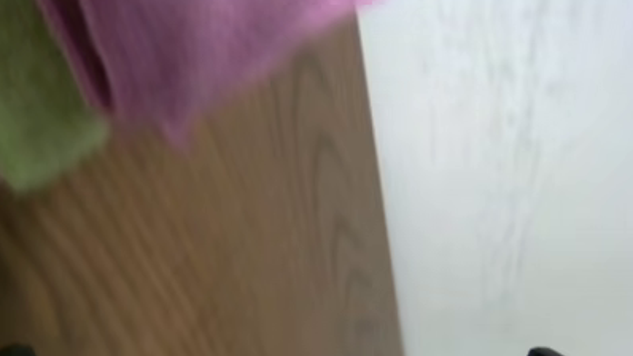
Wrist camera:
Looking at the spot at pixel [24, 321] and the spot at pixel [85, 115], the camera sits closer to the spot at pixel [85, 115].
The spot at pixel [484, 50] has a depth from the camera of 475 millimeters.
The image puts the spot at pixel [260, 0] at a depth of 147 millimeters.
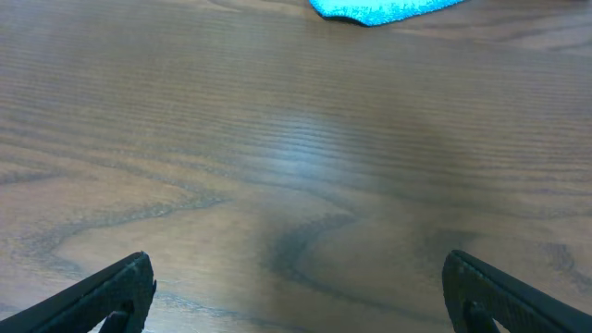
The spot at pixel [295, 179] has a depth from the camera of 199 millimeters.
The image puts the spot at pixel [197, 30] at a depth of 259 millimeters.
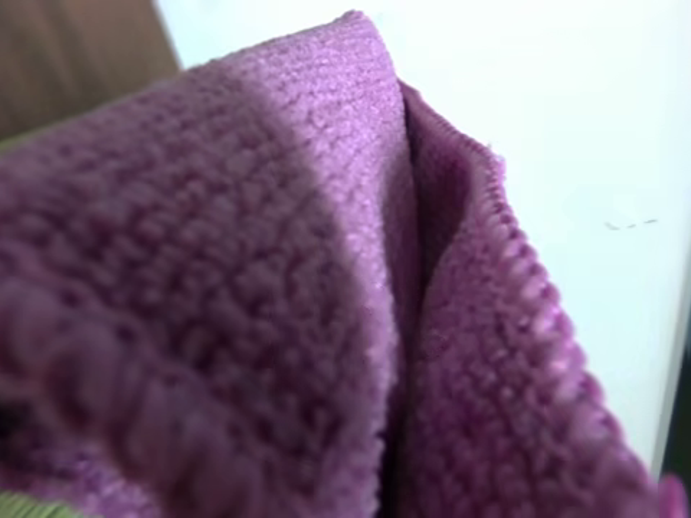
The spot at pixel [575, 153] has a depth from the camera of 345 millimeters.
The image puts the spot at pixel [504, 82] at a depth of 322 millimeters.
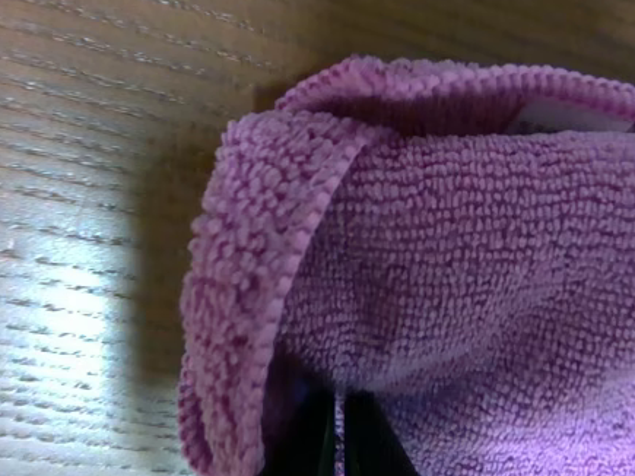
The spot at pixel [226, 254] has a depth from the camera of 71 millimeters.
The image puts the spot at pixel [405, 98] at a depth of 74 millimeters.
